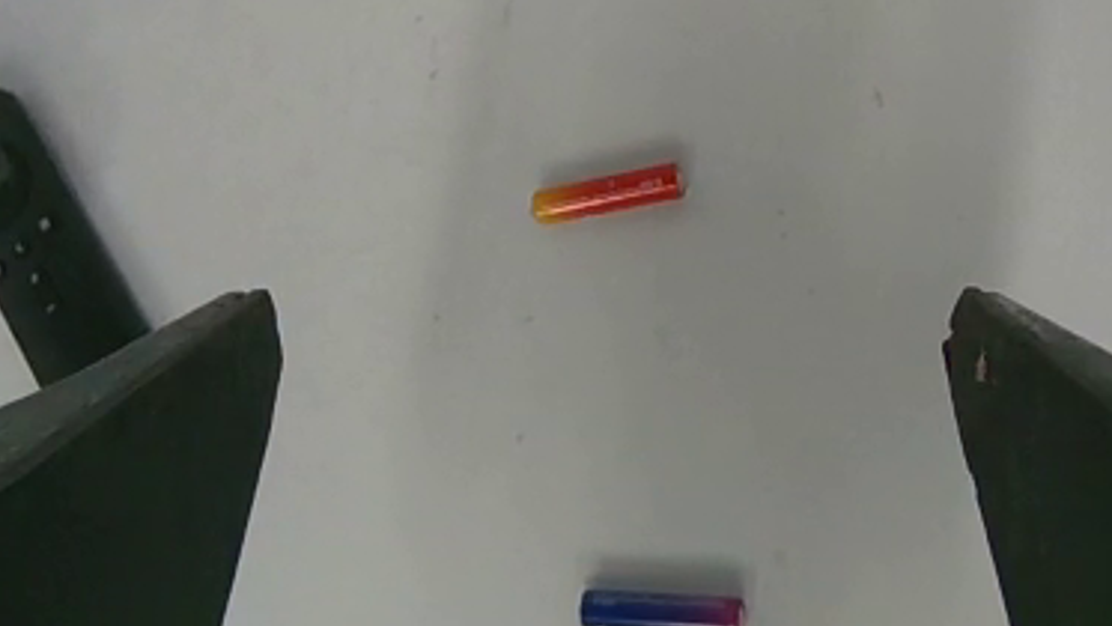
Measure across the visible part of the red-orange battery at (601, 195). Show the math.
Actual size: about 4.3 cm
Edges: (533, 209), (679, 180)
Apparent size = sqrt((679 - 533)^2 + (209 - 180)^2) = 149 px
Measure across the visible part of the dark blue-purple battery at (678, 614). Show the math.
Actual size: about 4.4 cm
Edges: (579, 608), (743, 619)
Apparent size = sqrt((743 - 579)^2 + (619 - 608)^2) = 164 px
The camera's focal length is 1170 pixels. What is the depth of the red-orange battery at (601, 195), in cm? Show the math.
Depth = focal length * actual size / apparent size = 1170 * 4.3 / 149 = 33.8 cm
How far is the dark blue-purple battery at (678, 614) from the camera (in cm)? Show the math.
Depth = focal length * actual size / apparent size = 1170 * 4.4 / 164 = 31.4 cm
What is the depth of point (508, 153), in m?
0.345
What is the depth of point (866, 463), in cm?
29.9
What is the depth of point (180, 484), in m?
0.117
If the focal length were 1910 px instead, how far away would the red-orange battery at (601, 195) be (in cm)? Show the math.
Depth = focal length * actual size / apparent size = 1910 * 4.3 / 149 = 55.1 cm
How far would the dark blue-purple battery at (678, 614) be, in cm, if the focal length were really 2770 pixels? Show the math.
Depth = focal length * actual size / apparent size = 2770 * 4.4 / 164 = 74.3 cm
